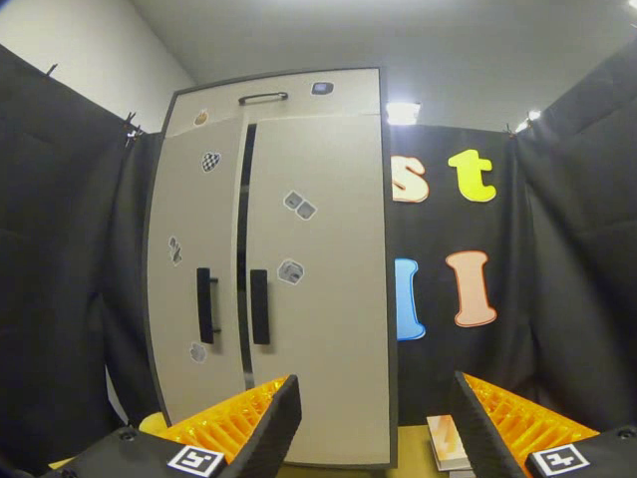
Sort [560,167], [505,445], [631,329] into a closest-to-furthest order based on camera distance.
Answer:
[505,445], [631,329], [560,167]

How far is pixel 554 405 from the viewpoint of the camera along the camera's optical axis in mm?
732

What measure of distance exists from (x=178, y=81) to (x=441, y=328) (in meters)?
3.13

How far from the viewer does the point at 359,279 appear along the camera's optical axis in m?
0.54

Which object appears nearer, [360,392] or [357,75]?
[360,392]

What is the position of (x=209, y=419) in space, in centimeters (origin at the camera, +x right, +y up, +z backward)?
(-4.6, -7.8, -10.0)

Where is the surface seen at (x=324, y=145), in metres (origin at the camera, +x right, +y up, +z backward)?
(0.007, 0.209, -0.600)

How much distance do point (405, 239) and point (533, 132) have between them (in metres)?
0.79

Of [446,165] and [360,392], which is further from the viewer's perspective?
[446,165]

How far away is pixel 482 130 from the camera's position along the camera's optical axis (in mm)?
1311

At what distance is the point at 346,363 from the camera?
521 mm

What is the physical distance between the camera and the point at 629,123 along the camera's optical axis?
1.664 ft

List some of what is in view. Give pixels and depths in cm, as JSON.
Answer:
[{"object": "cabinet", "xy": [314, 276], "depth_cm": 55.4}]

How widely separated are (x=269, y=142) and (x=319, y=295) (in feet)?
1.20

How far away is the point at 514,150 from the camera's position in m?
1.18

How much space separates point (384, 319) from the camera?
0.53 meters

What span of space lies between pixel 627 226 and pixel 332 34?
8.069ft

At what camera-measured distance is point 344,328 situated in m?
0.53
